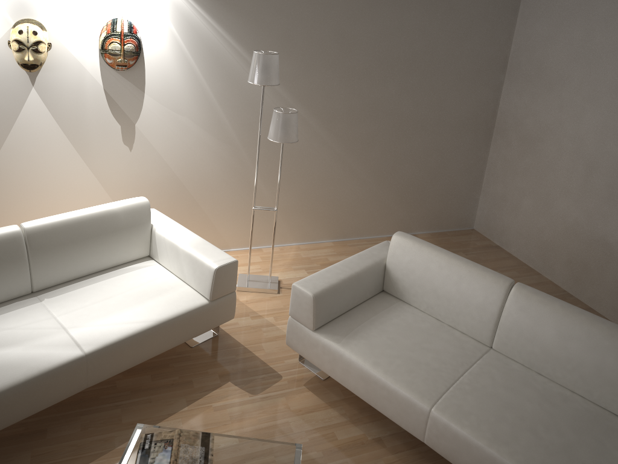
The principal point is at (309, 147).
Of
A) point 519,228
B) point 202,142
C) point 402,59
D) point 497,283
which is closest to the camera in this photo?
point 497,283

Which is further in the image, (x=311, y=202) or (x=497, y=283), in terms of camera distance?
(x=311, y=202)

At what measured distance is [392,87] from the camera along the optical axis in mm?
4371

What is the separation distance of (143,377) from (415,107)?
293cm

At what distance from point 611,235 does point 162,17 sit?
3521mm

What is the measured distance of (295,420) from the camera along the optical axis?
2646 mm

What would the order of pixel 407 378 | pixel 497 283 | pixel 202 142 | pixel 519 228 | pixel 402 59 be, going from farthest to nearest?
pixel 519 228
pixel 402 59
pixel 202 142
pixel 497 283
pixel 407 378

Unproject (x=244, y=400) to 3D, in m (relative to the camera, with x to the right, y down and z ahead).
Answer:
(-0.34, 1.31, 2.74)

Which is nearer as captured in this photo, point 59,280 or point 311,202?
point 59,280

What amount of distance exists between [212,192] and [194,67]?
3.18 ft

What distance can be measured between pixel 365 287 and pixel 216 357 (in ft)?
3.09

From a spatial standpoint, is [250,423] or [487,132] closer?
[250,423]

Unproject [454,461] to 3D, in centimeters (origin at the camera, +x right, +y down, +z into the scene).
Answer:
(62, 133, 224)

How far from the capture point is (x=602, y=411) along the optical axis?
2370 millimetres

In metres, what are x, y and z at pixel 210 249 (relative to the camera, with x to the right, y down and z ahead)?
(-0.57, 0.59, 3.04)

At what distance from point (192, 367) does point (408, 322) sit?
122 centimetres

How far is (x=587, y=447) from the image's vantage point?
7.08 ft

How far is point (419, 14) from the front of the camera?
426cm

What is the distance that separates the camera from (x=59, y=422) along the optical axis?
2.49 metres

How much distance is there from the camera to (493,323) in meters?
2.71

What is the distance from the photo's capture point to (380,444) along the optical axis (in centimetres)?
256

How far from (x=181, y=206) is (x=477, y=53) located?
9.16ft

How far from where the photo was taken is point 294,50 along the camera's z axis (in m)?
3.95
